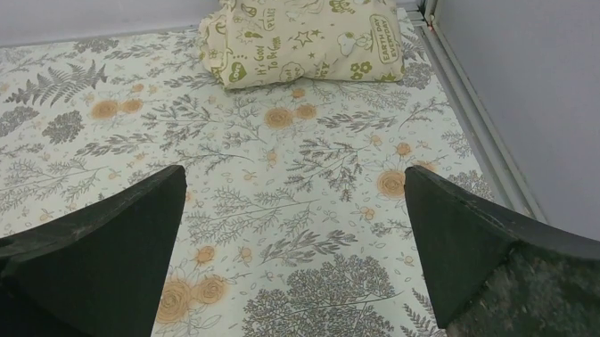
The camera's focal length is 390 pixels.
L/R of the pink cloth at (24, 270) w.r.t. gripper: Pink cloth not found
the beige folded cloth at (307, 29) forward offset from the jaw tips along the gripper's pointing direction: 37.5 cm
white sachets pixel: Not in view
